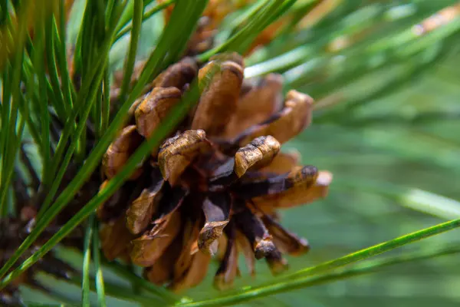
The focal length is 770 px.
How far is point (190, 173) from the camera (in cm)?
15.3
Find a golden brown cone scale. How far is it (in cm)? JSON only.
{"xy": [297, 194], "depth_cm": 15.1}
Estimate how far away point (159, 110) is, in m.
0.140
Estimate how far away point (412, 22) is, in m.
0.196
